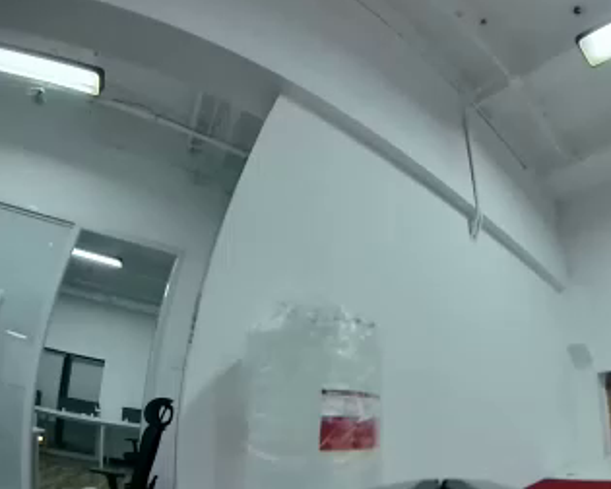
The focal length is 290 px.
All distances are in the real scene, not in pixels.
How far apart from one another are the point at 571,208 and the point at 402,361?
2.22 meters

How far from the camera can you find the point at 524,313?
1233 mm

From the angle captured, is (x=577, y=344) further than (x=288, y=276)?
Yes

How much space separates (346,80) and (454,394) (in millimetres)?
1332

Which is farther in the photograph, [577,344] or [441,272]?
[577,344]

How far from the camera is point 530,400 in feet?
3.22

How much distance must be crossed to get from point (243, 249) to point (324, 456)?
0.56 meters

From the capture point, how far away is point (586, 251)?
156.8cm

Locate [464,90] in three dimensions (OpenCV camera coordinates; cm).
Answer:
(92.1, -107.7, 173.3)

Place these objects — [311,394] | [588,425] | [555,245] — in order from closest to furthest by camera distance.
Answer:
[311,394] < [588,425] < [555,245]

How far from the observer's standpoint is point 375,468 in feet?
1.37

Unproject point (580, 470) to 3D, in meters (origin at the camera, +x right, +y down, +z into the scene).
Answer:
(1.363, 1.145, 0.741)

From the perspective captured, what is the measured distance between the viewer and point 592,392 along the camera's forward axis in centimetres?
111.2

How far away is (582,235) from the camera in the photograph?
1640mm

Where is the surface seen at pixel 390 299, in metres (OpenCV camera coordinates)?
(0.271, 0.175, 0.929)

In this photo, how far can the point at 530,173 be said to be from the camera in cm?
187.9

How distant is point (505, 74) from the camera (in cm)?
151.0

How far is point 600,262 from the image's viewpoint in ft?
4.71

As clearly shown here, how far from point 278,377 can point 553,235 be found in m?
2.24

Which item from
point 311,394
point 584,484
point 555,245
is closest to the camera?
point 311,394

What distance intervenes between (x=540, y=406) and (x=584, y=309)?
99.6cm

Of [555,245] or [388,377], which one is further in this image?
[555,245]

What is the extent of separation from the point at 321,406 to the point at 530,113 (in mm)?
2213
